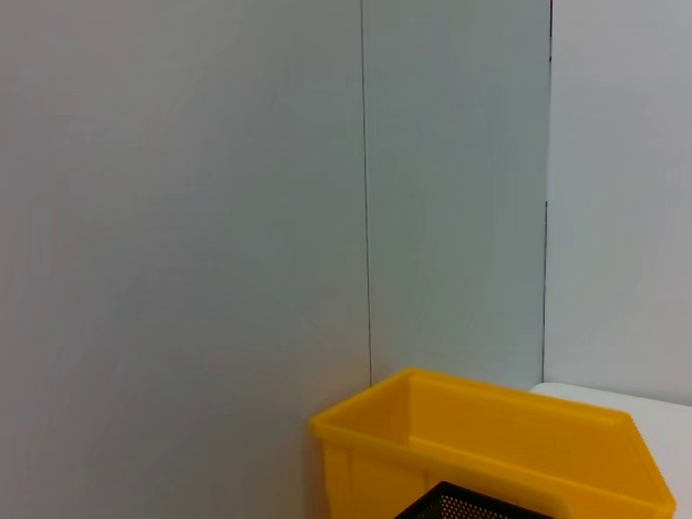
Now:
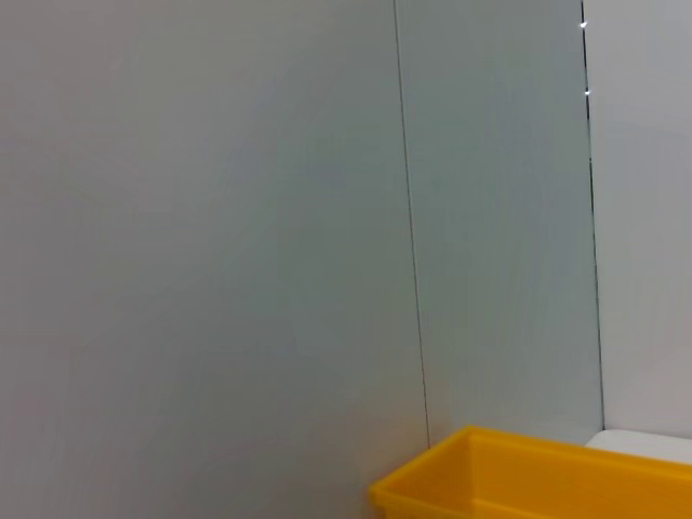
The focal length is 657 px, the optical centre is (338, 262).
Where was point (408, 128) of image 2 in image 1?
[368, 71]
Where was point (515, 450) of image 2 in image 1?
[452, 391]
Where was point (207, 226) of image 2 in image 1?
[157, 152]
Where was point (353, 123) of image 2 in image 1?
[312, 62]
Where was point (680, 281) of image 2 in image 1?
[624, 243]
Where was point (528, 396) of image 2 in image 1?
[471, 344]
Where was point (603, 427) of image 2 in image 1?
[542, 379]
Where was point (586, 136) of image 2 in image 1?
[547, 96]
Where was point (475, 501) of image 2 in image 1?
[411, 438]
